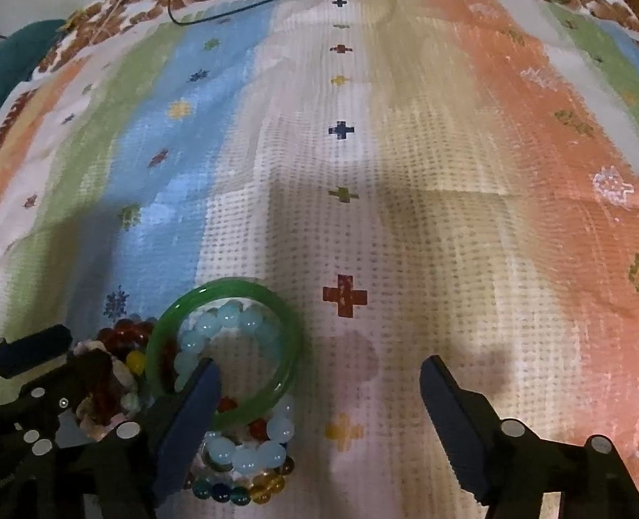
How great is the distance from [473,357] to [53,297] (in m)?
0.267

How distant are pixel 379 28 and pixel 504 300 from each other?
0.280 m

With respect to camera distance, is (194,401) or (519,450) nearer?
(519,450)

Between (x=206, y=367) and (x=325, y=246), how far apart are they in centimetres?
8.4

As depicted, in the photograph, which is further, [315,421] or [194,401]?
[315,421]

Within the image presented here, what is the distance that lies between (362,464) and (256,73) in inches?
11.33

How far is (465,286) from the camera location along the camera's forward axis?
143 mm

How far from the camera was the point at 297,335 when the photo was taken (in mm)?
138

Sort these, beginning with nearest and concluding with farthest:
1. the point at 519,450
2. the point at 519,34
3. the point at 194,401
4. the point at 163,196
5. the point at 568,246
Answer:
the point at 519,450, the point at 194,401, the point at 568,246, the point at 163,196, the point at 519,34

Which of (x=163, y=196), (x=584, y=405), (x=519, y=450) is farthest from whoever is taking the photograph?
(x=163, y=196)

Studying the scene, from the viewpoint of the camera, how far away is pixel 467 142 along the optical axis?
0.601 ft

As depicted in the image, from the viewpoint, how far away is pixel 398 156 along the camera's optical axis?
18.4 cm

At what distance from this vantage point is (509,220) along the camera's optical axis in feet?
0.507

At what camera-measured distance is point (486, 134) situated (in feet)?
0.608

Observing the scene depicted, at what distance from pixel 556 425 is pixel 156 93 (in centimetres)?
39.5

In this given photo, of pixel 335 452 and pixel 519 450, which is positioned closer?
pixel 519 450

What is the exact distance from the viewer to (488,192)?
6.46 inches

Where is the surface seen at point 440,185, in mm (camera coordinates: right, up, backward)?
(66, 41, -170)

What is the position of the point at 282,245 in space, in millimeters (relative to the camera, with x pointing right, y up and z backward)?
(-18, 7, -165)

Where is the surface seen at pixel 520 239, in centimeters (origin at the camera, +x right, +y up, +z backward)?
(10.3, 1.2, -14.9)

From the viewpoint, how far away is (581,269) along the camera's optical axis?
137mm

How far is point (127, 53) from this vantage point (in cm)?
34.7

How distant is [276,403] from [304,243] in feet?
0.252
